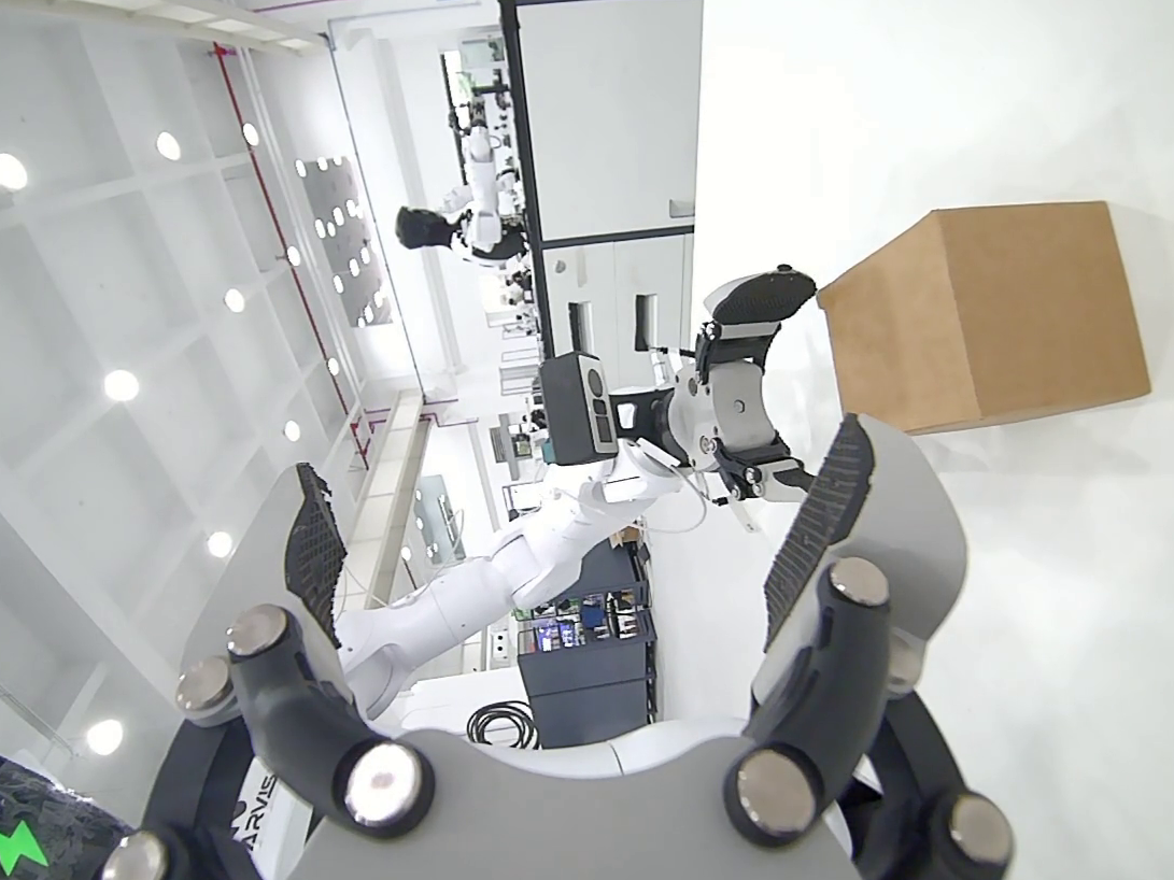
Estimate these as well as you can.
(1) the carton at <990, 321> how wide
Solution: 3 inches
